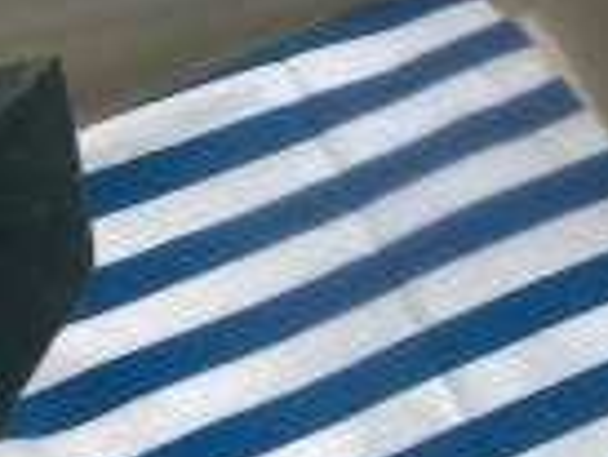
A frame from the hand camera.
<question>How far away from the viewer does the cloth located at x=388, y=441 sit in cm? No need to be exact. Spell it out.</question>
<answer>eighteen centimetres</answer>
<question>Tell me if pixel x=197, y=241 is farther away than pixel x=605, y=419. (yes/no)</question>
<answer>yes</answer>
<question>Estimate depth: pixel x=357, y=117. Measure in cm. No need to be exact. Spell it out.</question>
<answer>twenty centimetres</answer>
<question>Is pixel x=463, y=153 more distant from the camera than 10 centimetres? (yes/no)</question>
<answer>yes</answer>
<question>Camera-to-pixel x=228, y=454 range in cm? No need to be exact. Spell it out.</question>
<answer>eighteen centimetres</answer>
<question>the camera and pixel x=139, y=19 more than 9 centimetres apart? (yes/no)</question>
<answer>yes</answer>
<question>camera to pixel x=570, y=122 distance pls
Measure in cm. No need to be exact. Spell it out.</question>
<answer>eighteen centimetres</answer>
